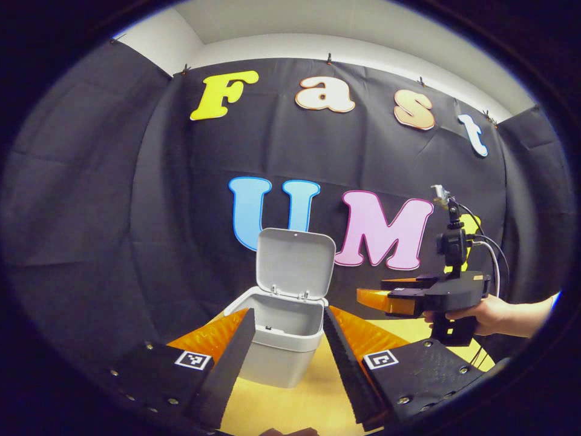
depth to the point at (177,253): 79.3 cm
true distance the point at (308,126) to the point at (183,157): 54.8 cm
line length the point at (192,158) to the point at (158,312): 86.6 cm
real distance the point at (177,253) to the point at (205,196): 34.8 cm
the point at (370,132) distance to camera: 64.4 cm
the point at (308,126) observed depth: 68.0 cm
